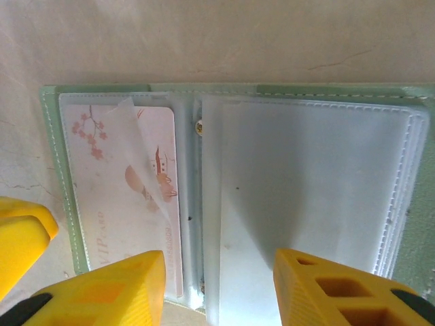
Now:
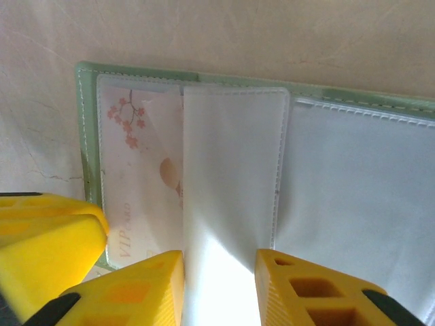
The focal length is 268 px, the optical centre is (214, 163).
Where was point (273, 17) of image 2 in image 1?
[174, 34]
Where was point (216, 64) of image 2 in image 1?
[136, 76]
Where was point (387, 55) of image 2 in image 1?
[261, 61]
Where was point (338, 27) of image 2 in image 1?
[223, 40]
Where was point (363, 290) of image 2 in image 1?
on the gripper
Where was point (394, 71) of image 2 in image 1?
[268, 74]
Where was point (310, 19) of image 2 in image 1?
[201, 34]
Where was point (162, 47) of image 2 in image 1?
[92, 63]
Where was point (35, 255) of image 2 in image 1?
out of view
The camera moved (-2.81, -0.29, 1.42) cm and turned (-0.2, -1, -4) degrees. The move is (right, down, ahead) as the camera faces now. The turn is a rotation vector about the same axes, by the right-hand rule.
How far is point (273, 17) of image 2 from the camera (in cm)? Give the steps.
Same point in image 1: (174, 34)
Lens distortion: small
With the camera's turn undone = (174, 34) rotated by (0.2, 1, 4) degrees = (188, 31)
Disparity in x = 188 - 273 = -85 px
Pixels from centre = 188 - 214 = -26 px
Depth = (focal length × move right - pixels from centre × move ahead) / disparity = (268 × (-2.81) - (-26) × 1.42) / (-85) = (-753.08 - (-36.92)) / (-85) = -716.16 / (-85) = 8.4 cm
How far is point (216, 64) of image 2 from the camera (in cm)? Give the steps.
Same point in image 1: (136, 76)
Lens distortion: small
With the camera's turn undone = (136, 76) rotated by (0.2, 1, 4) degrees = (147, 70)
Disparity in x = 147 - 216 = -69 px
Pixels from centre = 147 - 214 = -67 px
Depth = (focal length × move right - pixels from centre × move ahead) / disparity = (268 × (-2.81) - (-67) × 1.42) / (-69) = (-753.08 - (-95.14)) / (-69) = -657.94 / (-69) = 9.5 cm
